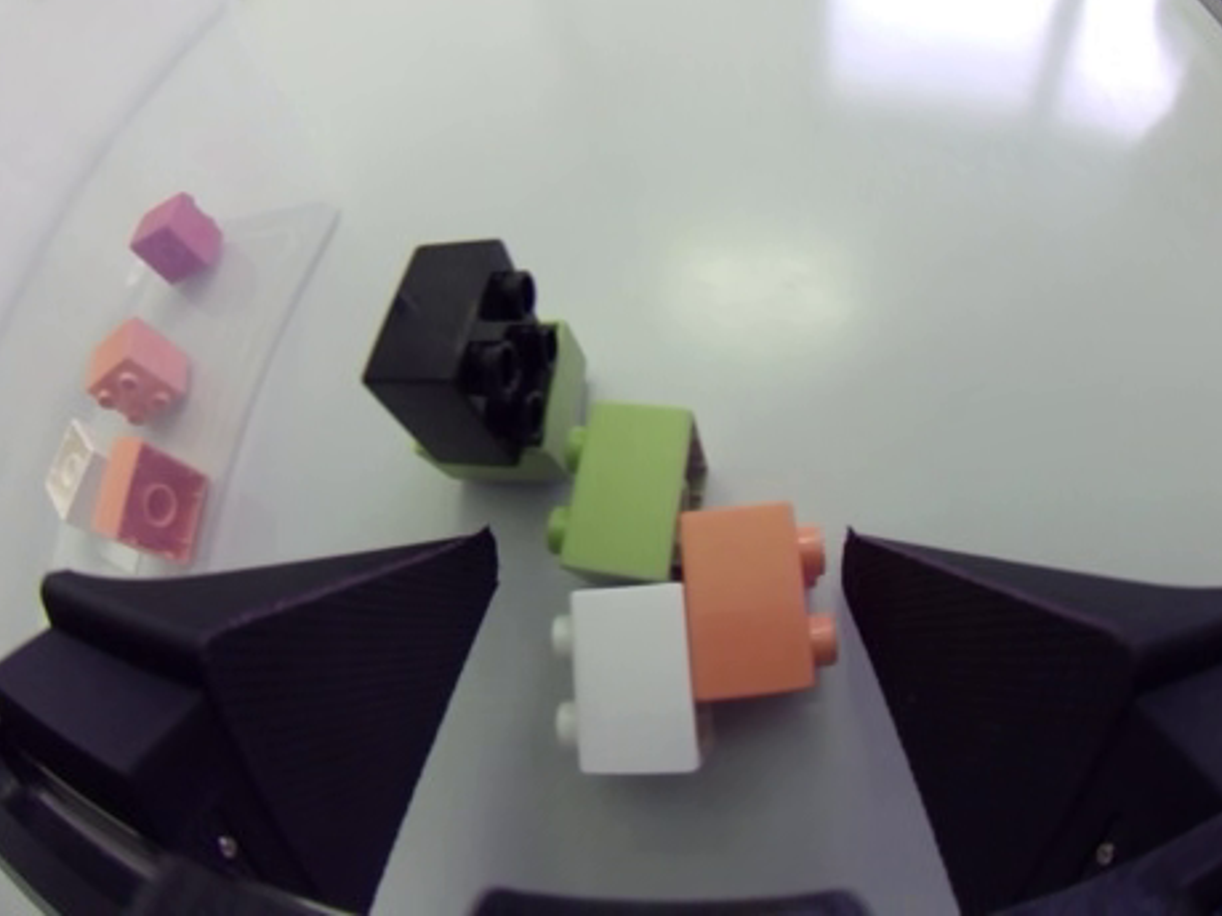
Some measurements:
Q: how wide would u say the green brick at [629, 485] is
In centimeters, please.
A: 2.1cm.
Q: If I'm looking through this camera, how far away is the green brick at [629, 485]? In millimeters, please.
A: 103mm.
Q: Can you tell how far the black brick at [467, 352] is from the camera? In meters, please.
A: 0.094m.
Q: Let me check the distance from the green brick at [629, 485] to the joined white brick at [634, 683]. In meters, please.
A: 0.034m.
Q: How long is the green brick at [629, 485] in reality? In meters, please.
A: 0.031m.
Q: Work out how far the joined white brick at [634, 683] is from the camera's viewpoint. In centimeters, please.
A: 8.8cm.
